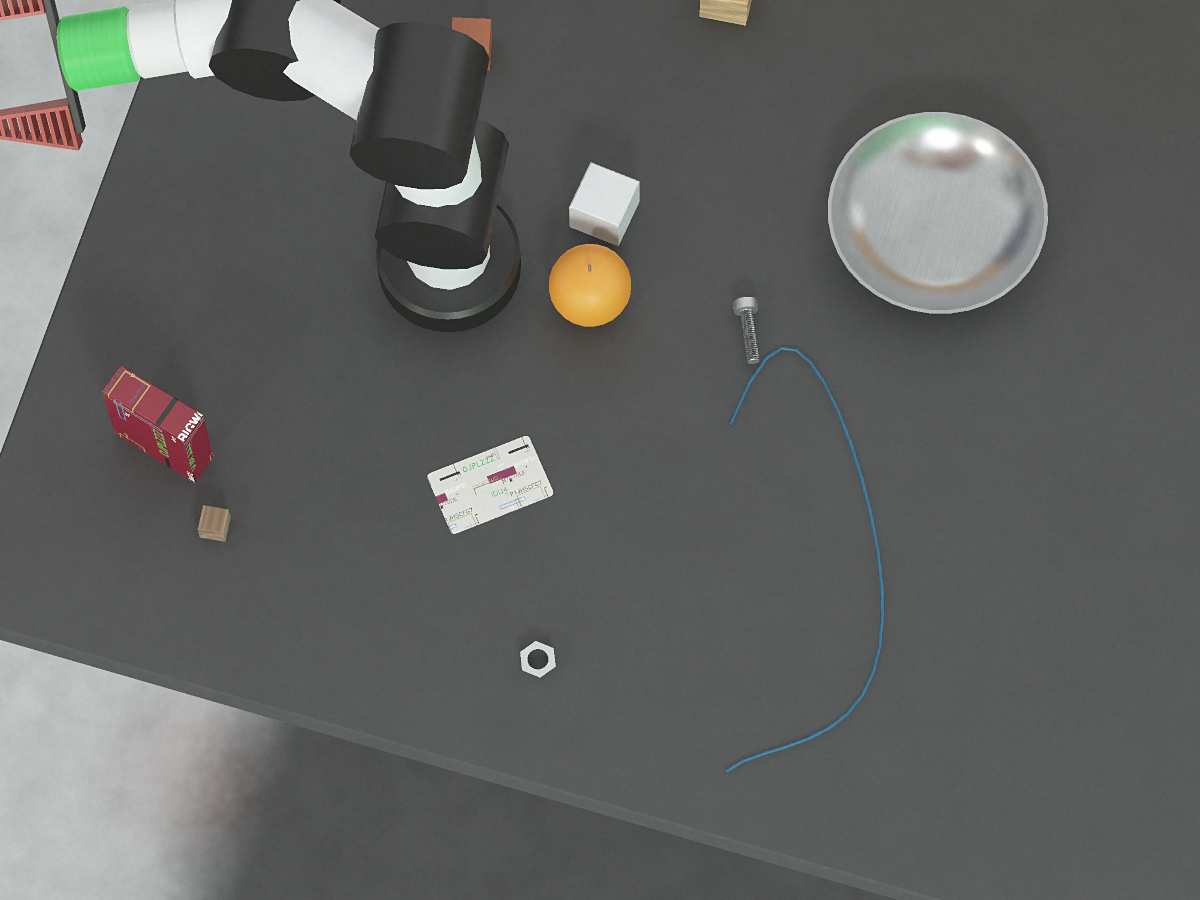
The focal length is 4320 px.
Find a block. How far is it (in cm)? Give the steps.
Position in the image: (604, 204)
Edge pixels: (591, 235), (616, 172)
Apparent size = √((616 − 591)² + (235 − 172)²) = 68 px
True size ≈ 5.4 cm
Depth = focal length × true size / apparent size = 4320 × 5.4 / 68 = 343.1 cm
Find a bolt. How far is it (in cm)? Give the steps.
Position in the image: (746, 314)
Edge pixels: (745, 296), (747, 362)
Apparent size = √((747 − 745)² + (362 − 296)²) = 66 px
True size ≈ 5.2 cm
Depth = focal length × true size / apparent size = 4320 × 5.2 / 66 = 340.4 cm
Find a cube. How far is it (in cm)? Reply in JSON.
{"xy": [214, 523], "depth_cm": 333.4}
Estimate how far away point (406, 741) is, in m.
3.29
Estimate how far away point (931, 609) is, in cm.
332.8
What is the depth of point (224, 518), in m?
3.34
